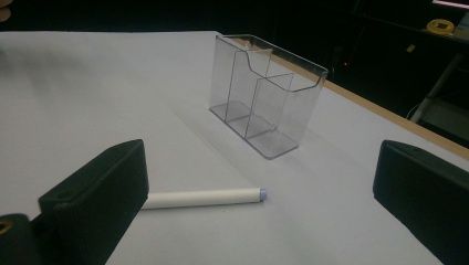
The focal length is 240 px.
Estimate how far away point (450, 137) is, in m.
1.448
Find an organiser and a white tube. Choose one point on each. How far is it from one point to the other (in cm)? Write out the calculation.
Organiser: at (268, 82), depth ≈ 23.8 cm
White tube: at (168, 200), depth ≈ 19.6 cm
Difference across the image ≈ 13.7 cm
Depth difference = 23.8 − 19.6 = 4.2 cm
Distance = √(difference across the image² + depth difference²) = √(13.7² + 4.2²) = 14.3 cm
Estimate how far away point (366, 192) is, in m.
0.256
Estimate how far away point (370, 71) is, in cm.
197.7
